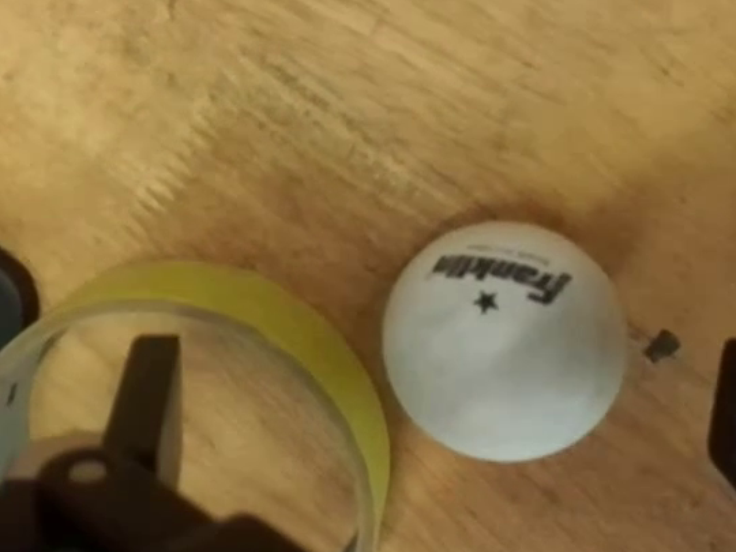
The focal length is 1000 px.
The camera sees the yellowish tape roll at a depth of 0.186m.
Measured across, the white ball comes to 0.038m.
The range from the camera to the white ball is 0.152m.
